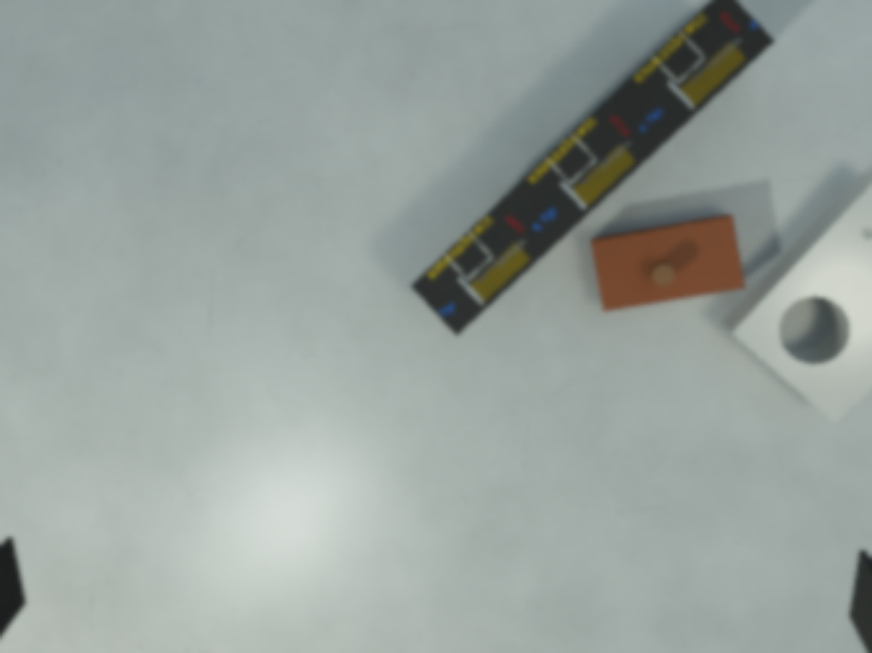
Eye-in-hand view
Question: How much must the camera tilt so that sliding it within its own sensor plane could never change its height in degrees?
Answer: About 15°

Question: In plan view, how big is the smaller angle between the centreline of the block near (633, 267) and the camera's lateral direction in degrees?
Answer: About 11°

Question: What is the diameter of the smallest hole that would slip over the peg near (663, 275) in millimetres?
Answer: About 11 mm

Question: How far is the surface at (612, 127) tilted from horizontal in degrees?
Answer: About 0°

